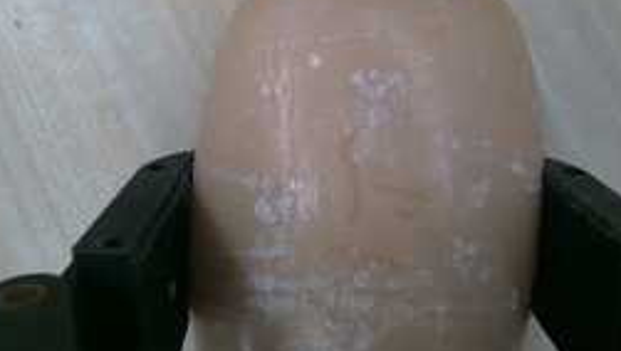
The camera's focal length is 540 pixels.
**How far into the scene is the beige oval soap bar seen at x=369, y=159, counting from the camera?**
about 7.2cm

**depth check: the spot at x=387, y=189 vs the spot at x=70, y=169, which is farther**
the spot at x=70, y=169

**The spot at x=604, y=35 is how far from the camera?**
about 11.3cm

**I need to know: is the spot at x=577, y=38 over 28cm from the camera? (yes/no)**
no

**Which lies at the greater depth: the spot at x=134, y=129 or the spot at x=233, y=147?**
the spot at x=134, y=129

